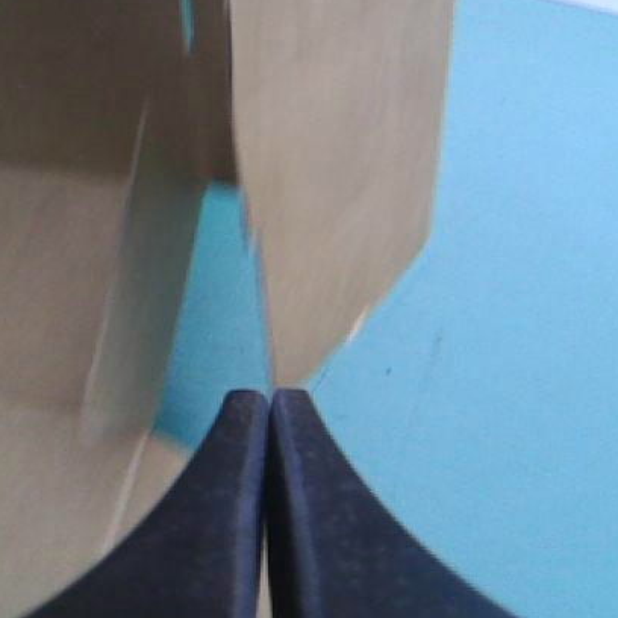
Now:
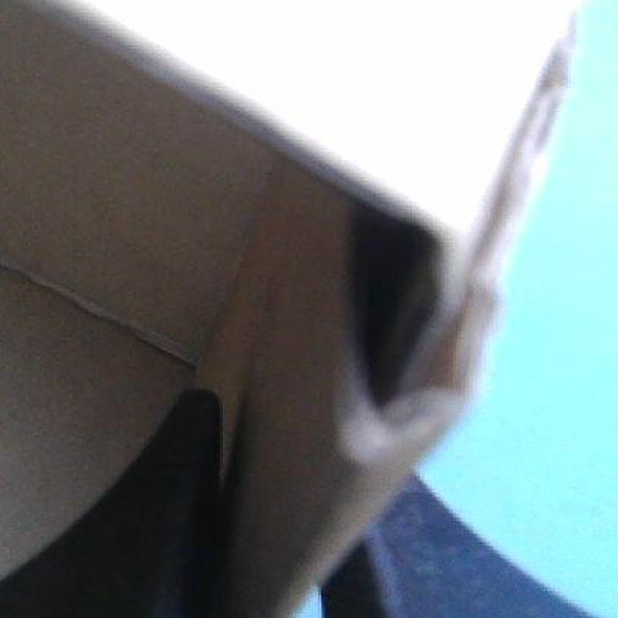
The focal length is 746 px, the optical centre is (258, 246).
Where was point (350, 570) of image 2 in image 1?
on the gripper
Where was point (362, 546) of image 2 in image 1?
on the gripper
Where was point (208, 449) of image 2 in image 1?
on the gripper
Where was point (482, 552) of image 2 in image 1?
on the gripper
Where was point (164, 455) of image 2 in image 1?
on the gripper
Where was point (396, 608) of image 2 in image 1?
on the gripper
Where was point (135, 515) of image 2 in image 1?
on the gripper
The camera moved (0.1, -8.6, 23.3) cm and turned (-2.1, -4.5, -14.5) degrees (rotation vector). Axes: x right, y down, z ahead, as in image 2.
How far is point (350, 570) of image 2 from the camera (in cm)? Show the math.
Match in image 1: it moves with the camera, so can't triangulate
Depth ≈ 8.1 cm
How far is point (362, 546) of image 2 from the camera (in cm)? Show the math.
Match in image 1: it moves with the camera, so can't triangulate
Depth ≈ 7.7 cm
